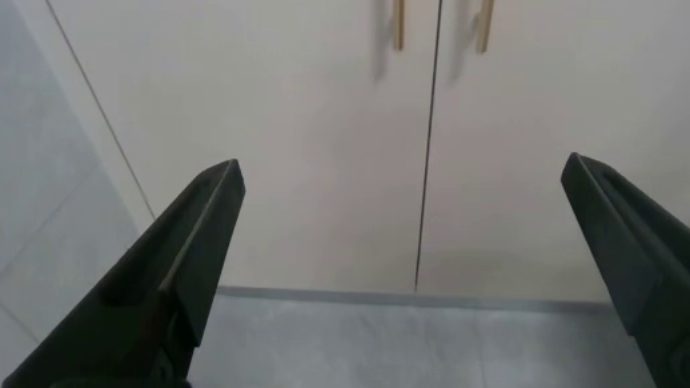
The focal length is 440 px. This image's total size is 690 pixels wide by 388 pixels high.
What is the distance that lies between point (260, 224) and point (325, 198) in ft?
0.36

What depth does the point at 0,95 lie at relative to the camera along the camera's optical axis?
0.42 metres

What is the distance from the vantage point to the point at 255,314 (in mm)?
764

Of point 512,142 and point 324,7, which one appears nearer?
point 324,7

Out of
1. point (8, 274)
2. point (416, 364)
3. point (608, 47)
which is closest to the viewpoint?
point (608, 47)

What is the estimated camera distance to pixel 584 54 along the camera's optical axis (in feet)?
1.24

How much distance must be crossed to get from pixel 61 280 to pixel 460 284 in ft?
1.68

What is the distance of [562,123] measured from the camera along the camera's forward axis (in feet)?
1.41

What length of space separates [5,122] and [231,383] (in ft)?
1.55

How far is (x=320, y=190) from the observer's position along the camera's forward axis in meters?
0.54

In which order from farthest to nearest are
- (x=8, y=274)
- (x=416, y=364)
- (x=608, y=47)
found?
(x=416, y=364) > (x=8, y=274) > (x=608, y=47)

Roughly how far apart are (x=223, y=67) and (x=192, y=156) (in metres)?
0.13

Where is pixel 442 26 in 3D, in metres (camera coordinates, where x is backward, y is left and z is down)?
(-0.381, -0.088, -0.151)

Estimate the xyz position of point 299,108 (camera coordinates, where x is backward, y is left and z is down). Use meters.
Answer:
(-0.461, 0.049, -0.090)

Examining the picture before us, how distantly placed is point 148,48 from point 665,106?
0.52 meters

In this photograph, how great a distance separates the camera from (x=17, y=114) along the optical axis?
1.438ft

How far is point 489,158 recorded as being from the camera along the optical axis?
47.4 cm

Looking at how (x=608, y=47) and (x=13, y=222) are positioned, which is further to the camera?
(x=13, y=222)

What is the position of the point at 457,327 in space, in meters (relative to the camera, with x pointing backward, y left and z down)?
(-0.723, -0.191, 0.227)

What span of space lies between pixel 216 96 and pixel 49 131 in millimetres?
183

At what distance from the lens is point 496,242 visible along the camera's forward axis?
56.7 cm

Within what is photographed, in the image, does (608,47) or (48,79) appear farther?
(48,79)

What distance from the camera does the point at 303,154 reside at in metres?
0.50
